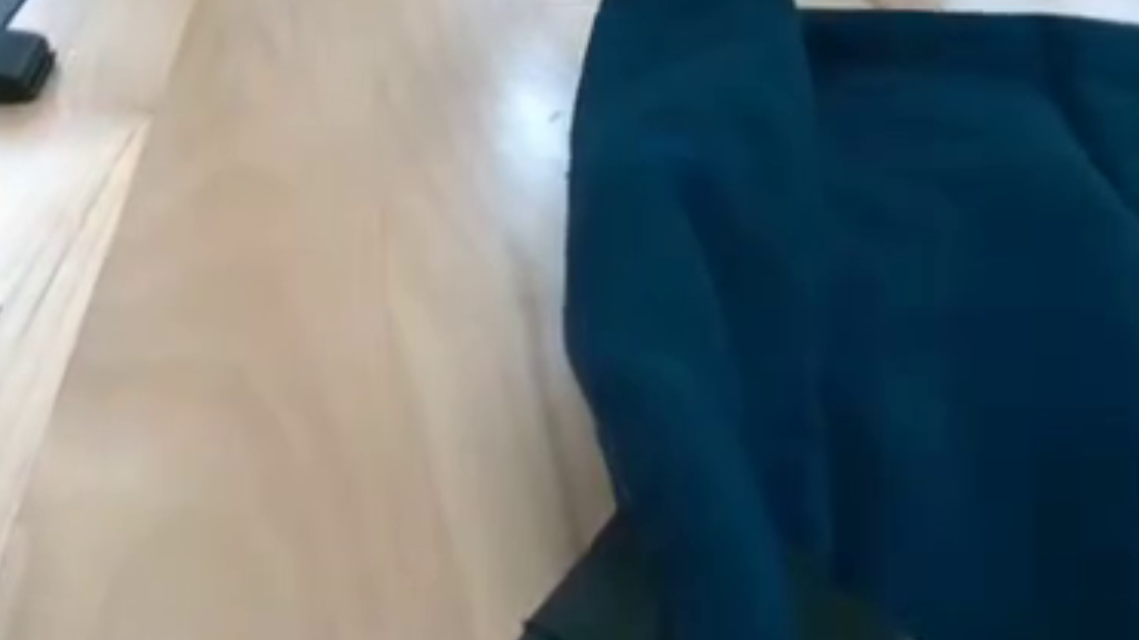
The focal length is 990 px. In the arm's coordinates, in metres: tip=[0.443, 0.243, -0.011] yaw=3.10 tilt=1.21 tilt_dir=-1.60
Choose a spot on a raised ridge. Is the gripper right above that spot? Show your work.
Raised ridge: pixel (687, 182)
Spot straight below the gripper: (691, 539)
Offset right in the image ≈ 0.003 m
Offset up in the image ≈ 0.061 m
Image right, in the arm's axes = (cos(yaw), sin(yaw)) = (cos(3.10), sin(3.10)) = (-0.999, 0.042)
Image up, in the arm's axes = (-sin(yaw), cos(yaw)) = (-0.042, -0.999)
Move = offset right * image right + offset up * image up = 0.003 * (-0.999, 0.042) + 0.061 * (-0.042, -0.999) = (-0.006, -0.061) m
New position = tip + move = (0.443, 0.243) + (-0.006, -0.061) = (0.437, 0.182) m
Distance to move = sqrt((-0.006)^2 + (-0.061)^2) = 0.061 m
Lined up (within 0.02 m)? 0.061 >= 0.02, so no
